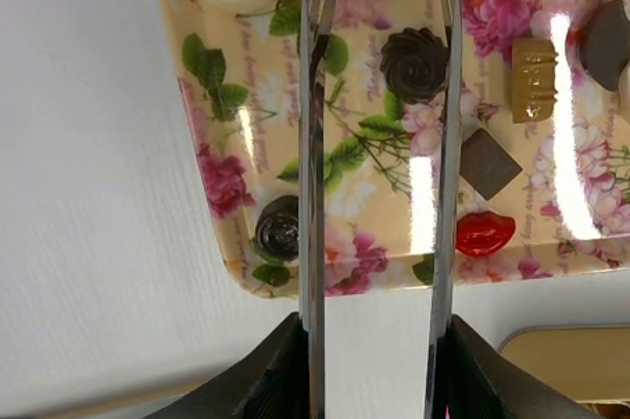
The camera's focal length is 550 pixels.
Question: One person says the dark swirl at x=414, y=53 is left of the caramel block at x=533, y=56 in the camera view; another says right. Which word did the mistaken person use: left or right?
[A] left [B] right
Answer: [B]

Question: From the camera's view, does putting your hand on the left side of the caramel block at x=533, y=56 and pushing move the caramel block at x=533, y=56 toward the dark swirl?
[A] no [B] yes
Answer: [A]

